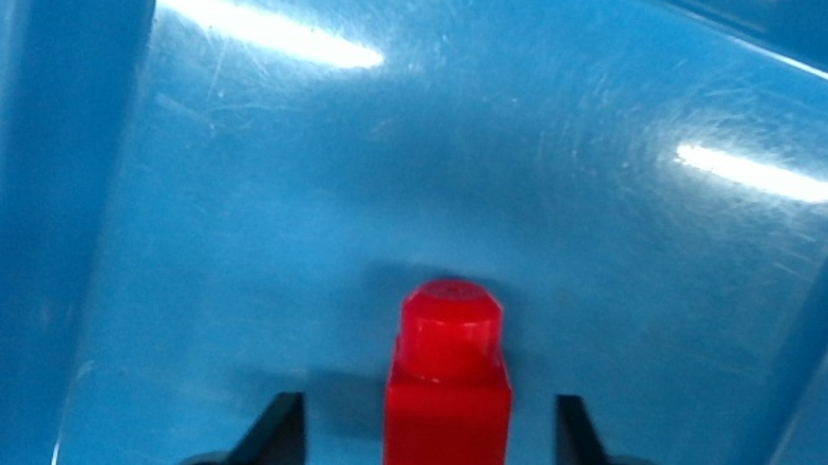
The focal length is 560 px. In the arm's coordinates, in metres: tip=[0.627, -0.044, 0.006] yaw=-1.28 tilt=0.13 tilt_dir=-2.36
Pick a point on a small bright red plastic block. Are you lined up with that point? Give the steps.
Small bright red plastic block: at (448, 391)
Spot straight below the gripper: (428, 438)
Gap right in the image ≈ 0.005 m
Gap up in the image ≈ 0.028 m
Image right, in the arm's axes = (cos(yaw), sin(yaw)) = (cos(-1.28), sin(-1.28)) = (0.287, -0.958)
Image up, in the arm's axes = (-sin(yaw), cos(yaw)) = (0.958, 0.287)
Move = gap right · image right + gap up · image up = 0.005 · (0.287, -0.958) + 0.028 · (0.958, 0.287) = (0.028, 0.003) m
Goal = tip + move = (0.627, -0.044) + (0.028, 0.003) = (0.655, -0.041) m
Distance to move = √(0.028² + 0.003²) = 0.028 m
Lined up (within 0.02 m)? 0.028 ≥ 0.02, so no
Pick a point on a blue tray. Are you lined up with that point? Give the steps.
Blue tray: at (617, 101)
Spot straight below the gripper: (428, 438)
Gap right in the image ≈ 0.054 m
Gap up in the image ≈ 0.097 m
Image right, in the arm's axes = (cos(yaw), sin(yaw)) = (cos(-1.28), sin(-1.28)) = (0.287, -0.958)
Image up, in the arm's axes = (-sin(yaw), cos(yaw)) = (0.958, 0.287)
Move = gap right · image right + gap up · image up = 0.054 · (0.287, -0.958) + 0.097 · (0.958, 0.287) = (0.108, -0.024) m
Goal = tip + move = (0.627, -0.044) + (0.108, -0.024) = (0.735, -0.068) m
Distance to move = √(0.108² + (-0.024)²) = 0.111 m
Lined up (within 0.02 m)? 0.111 ≥ 0.02, so no
